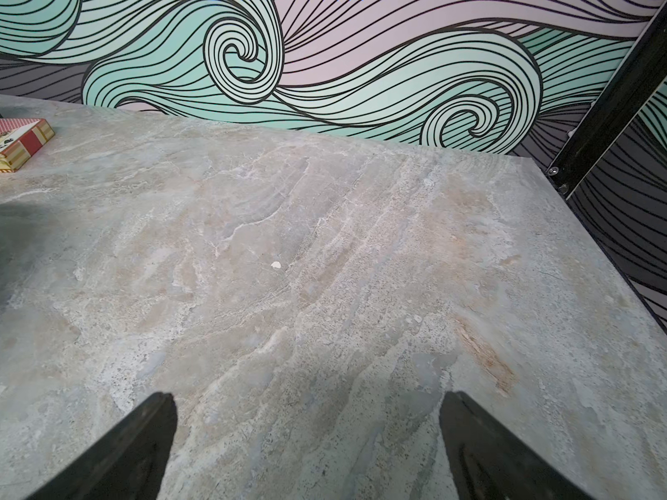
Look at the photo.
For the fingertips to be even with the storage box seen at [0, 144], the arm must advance 26.2 centimetres.
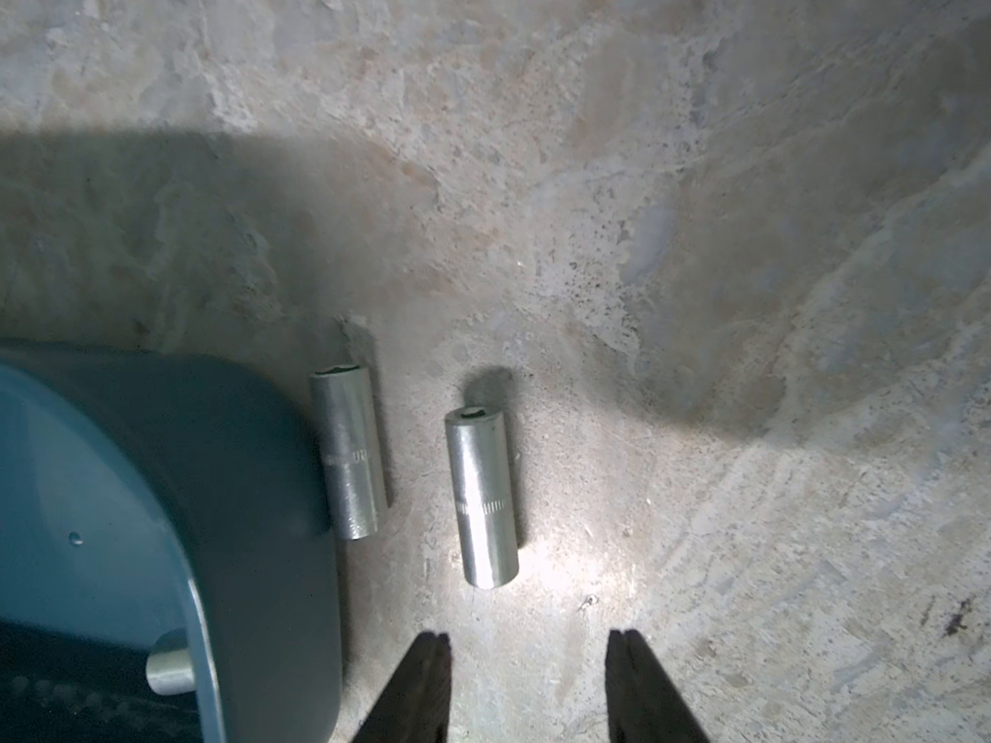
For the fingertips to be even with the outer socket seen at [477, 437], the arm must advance 4.5 centimetres.
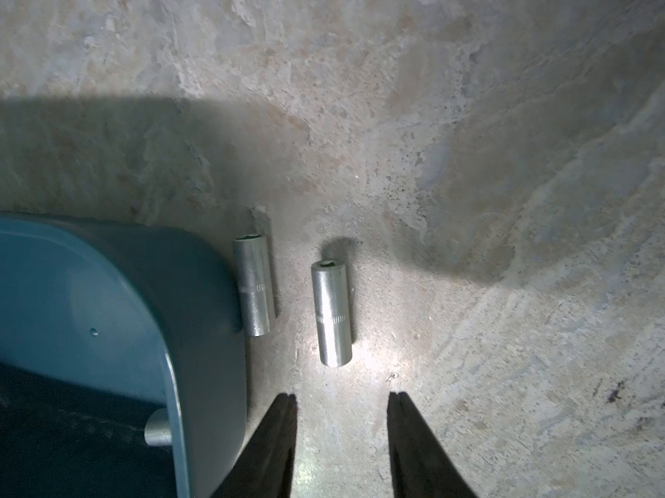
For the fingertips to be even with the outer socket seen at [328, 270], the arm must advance 4.7 centimetres.
